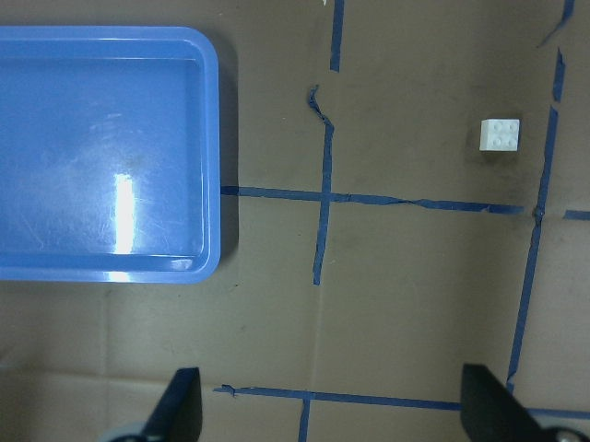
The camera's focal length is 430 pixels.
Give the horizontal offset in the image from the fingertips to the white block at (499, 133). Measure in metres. right: 0.195
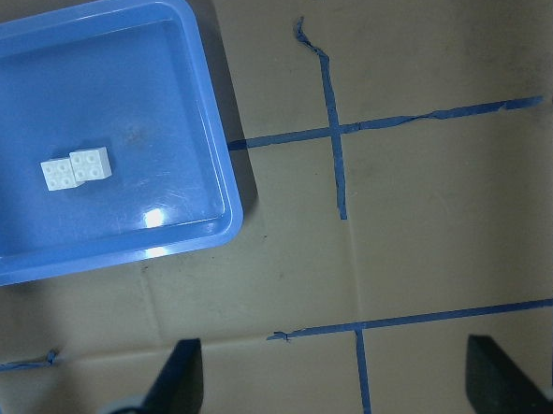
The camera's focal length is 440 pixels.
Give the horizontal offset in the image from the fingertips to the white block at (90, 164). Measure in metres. left: 0.236
